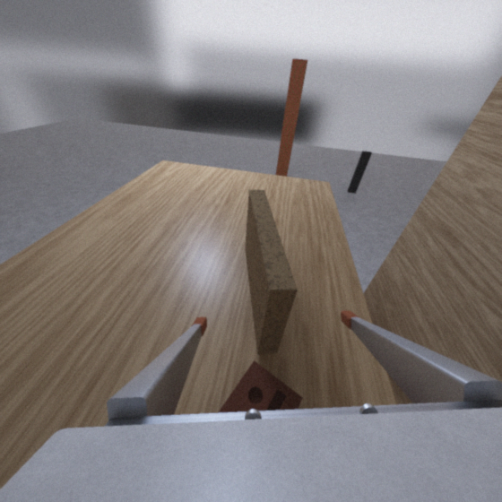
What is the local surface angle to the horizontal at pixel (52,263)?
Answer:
0°
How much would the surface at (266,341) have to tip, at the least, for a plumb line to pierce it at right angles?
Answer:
90°
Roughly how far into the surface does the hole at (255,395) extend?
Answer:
0.8cm
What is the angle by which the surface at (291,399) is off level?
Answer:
0°
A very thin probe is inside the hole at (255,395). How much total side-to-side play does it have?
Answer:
1.6cm
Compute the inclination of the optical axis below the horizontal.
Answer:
40°
